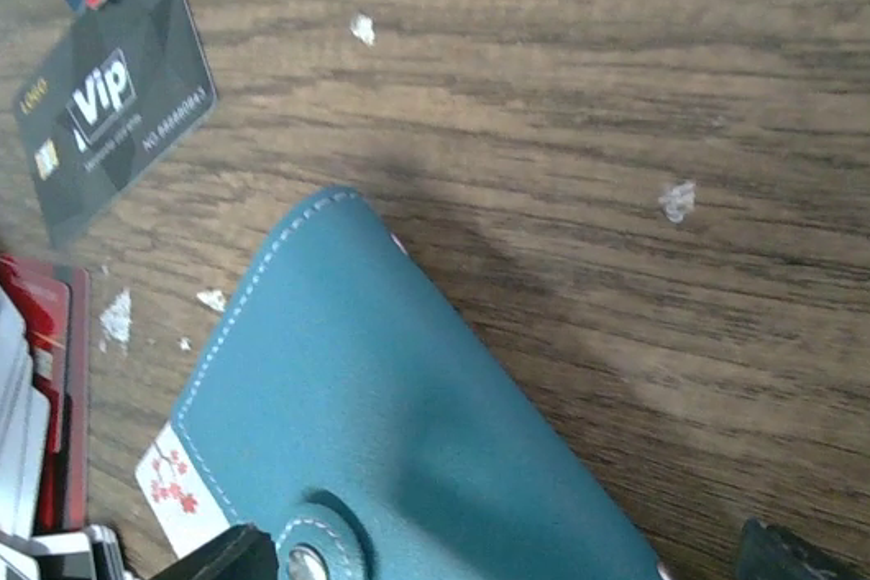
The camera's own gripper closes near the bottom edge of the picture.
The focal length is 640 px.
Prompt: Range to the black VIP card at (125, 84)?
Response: Approximately 0.172m.

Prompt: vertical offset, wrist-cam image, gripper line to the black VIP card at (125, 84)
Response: 0.059m up.

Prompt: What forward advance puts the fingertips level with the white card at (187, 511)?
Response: Approximately 0.060m.

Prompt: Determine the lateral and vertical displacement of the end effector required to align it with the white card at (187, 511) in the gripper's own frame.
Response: 0.084m left; 0.043m down.

